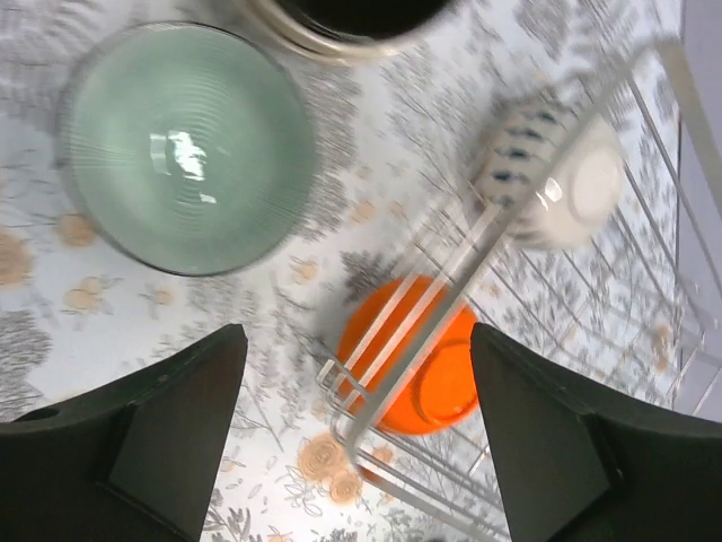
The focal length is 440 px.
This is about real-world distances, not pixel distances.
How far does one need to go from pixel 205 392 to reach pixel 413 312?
179 millimetres

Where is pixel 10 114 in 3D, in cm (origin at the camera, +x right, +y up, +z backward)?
(-17.0, 7.8, -21.2)

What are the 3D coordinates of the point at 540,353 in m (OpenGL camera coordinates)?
(0.181, -0.078, -0.444)

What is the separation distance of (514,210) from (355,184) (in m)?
0.113

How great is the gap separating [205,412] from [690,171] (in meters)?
0.585

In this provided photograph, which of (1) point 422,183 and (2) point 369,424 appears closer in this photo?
(2) point 369,424

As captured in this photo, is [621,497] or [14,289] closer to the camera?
[621,497]

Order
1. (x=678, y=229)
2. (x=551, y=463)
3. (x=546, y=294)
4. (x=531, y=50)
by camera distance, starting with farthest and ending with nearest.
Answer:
(x=678, y=229), (x=546, y=294), (x=531, y=50), (x=551, y=463)

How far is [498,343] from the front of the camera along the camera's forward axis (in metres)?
0.121

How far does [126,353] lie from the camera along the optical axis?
263 mm

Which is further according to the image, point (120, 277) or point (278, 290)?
point (278, 290)

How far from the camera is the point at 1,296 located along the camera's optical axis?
0.227 meters

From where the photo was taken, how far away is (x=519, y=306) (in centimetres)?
41.2

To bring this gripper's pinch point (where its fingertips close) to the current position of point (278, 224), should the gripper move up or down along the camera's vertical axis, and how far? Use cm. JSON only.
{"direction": "up", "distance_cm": 4.6}

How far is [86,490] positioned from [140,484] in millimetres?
16

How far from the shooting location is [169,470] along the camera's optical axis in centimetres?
9.1

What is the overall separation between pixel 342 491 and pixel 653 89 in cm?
47.4

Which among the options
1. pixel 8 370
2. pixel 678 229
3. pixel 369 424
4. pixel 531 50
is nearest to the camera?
pixel 369 424

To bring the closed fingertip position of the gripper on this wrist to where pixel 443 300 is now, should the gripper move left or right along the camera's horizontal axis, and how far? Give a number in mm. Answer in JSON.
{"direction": "right", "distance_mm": 44}

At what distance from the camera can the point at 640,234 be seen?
0.474 m

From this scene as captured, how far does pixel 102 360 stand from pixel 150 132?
0.137 meters

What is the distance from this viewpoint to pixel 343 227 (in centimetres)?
30.9

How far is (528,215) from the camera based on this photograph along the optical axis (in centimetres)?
27.9

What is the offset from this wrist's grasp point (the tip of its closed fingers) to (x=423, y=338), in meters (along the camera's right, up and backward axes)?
(0.032, -0.012, -0.071)

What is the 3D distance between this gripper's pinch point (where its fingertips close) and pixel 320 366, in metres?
0.187

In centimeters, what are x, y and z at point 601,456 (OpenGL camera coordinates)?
(3.7, -2.8, -6.7)

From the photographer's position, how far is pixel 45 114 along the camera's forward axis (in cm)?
21.8
